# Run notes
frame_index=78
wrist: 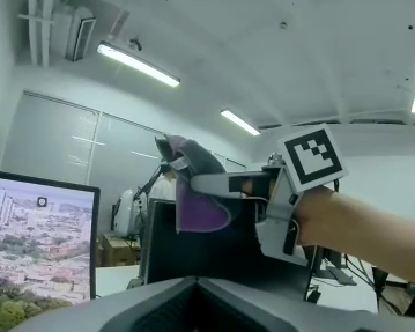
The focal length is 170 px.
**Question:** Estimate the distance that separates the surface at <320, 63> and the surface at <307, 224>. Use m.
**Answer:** 3.40 m

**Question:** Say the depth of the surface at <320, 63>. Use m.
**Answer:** 2.50 m

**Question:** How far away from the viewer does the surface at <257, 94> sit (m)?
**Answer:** 3.67 m

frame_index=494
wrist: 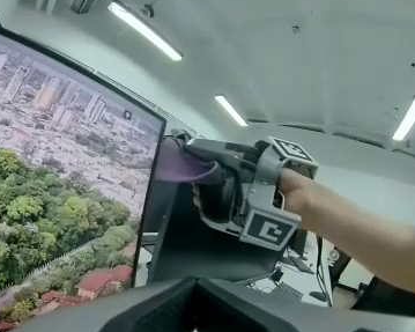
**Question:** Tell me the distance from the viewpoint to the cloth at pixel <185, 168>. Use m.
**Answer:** 0.23 m

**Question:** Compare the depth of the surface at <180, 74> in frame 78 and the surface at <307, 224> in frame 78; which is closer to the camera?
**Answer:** the surface at <307, 224> in frame 78

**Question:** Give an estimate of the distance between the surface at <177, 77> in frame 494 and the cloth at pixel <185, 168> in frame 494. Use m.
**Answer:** 3.65 m

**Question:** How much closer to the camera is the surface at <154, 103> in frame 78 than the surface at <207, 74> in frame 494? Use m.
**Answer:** 0.64 m

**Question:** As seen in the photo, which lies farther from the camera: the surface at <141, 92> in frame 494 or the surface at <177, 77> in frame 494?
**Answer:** the surface at <177, 77> in frame 494

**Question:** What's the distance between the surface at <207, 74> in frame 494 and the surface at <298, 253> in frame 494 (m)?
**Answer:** 3.76 m

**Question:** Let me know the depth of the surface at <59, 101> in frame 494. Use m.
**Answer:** 0.12 m

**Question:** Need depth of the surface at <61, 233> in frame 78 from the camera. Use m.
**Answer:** 0.13 m

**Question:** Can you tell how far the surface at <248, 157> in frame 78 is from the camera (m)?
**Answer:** 5.00 m

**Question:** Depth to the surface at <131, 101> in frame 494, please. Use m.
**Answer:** 0.18 m

